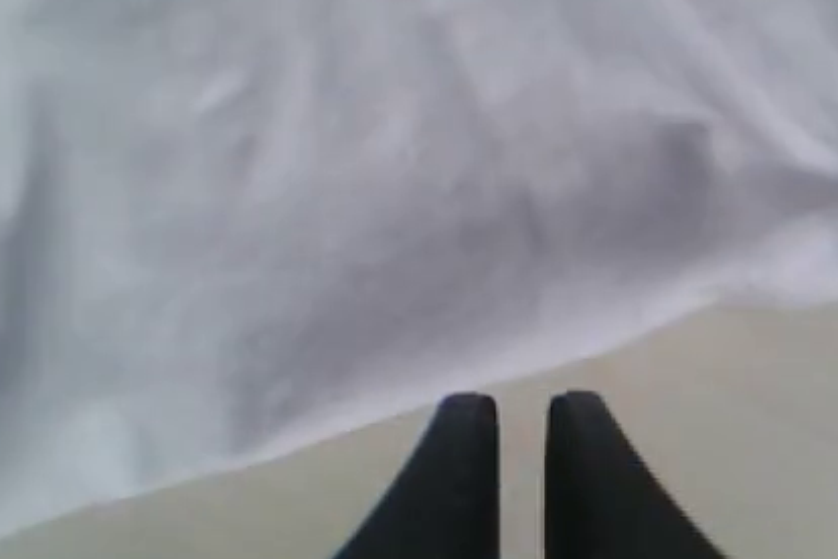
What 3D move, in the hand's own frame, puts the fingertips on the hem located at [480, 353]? left 0.8cm, down 4.2cm, forward 10.1cm
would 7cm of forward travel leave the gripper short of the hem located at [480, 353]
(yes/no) yes
